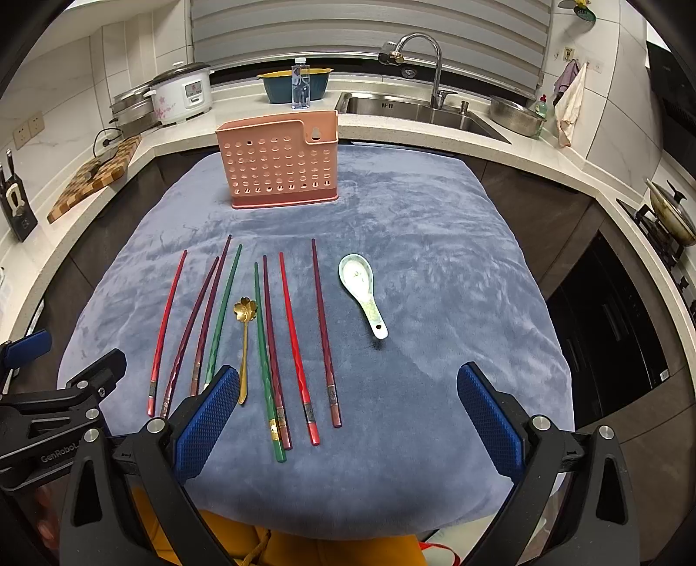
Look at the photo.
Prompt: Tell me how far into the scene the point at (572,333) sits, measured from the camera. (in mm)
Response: 802 millimeters

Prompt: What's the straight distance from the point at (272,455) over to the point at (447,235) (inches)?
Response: 14.2 inches

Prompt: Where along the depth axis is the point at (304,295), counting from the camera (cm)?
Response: 30.7 centimeters

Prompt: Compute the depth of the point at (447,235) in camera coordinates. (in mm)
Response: 378 millimeters

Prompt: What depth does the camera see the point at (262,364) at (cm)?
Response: 25.1 centimeters

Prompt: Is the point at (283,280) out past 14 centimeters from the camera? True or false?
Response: True

